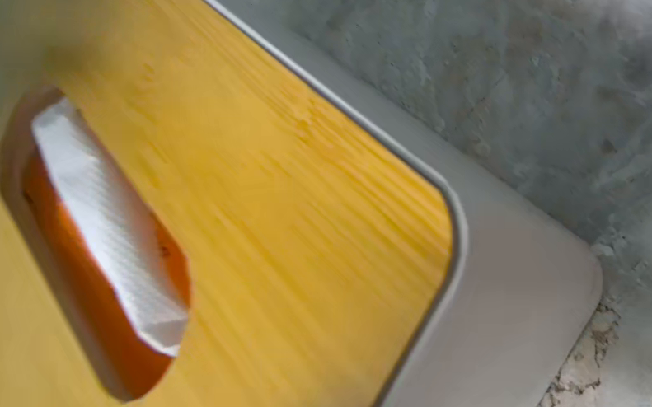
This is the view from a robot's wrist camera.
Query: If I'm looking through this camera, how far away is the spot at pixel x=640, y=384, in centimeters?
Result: 14.6cm.
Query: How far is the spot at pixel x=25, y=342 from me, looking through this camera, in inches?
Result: 7.3in.
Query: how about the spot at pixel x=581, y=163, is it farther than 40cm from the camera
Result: No.
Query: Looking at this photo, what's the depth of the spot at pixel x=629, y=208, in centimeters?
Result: 15.4cm.
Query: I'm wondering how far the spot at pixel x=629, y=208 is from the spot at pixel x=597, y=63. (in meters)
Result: 0.048m.
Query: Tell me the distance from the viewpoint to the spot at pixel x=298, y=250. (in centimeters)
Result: 12.5cm.
